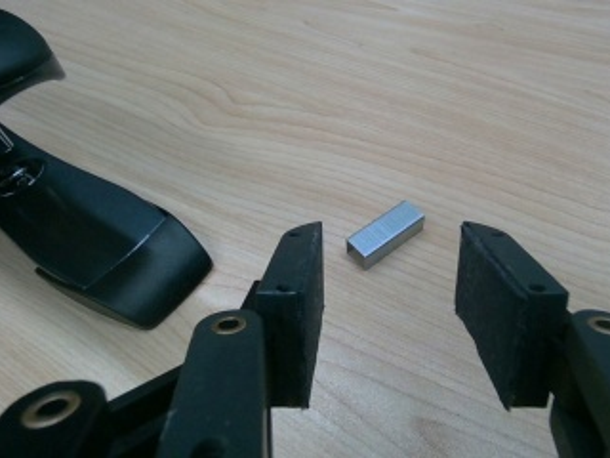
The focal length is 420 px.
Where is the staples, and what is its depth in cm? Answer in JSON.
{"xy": [386, 231], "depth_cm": 17.7}
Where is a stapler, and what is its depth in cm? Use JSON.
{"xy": [75, 229], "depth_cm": 17.5}
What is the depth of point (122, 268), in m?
0.164
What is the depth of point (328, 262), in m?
0.179
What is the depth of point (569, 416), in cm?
6.5
